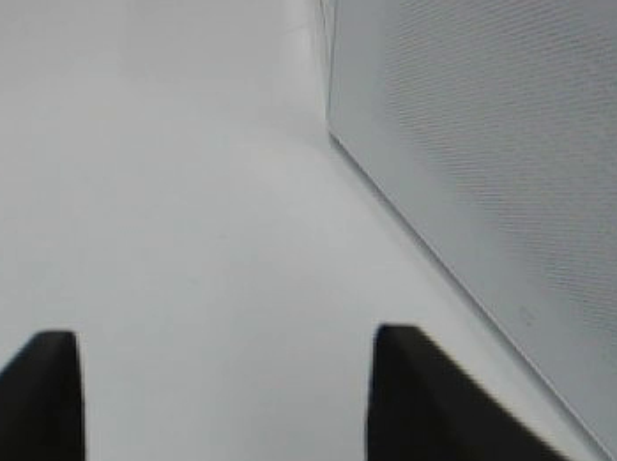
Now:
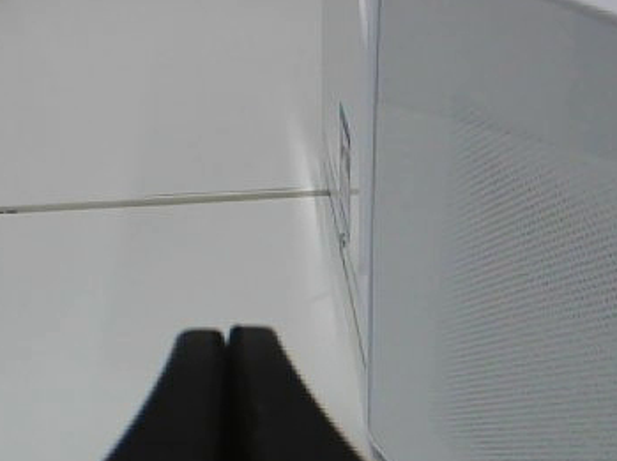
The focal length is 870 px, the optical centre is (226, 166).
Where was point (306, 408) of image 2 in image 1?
on the gripper
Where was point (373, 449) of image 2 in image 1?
[332, 137]
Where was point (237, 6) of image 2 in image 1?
out of view
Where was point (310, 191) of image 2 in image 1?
out of view
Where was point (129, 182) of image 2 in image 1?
out of view
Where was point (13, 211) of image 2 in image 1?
out of view
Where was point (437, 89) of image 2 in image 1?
out of view
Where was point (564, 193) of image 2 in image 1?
out of view
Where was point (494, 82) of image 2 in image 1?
out of view
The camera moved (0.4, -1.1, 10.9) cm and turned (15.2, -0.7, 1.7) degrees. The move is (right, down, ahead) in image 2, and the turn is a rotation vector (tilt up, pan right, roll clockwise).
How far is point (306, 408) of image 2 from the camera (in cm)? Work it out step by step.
Match in image 1: it moves with the camera, so can't triangulate
Estimated depth ≈ 9.4 cm
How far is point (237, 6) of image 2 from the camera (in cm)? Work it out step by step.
Match in image 1: out of view, so can't triangulate
Estimated depth ≈ 87.9 cm
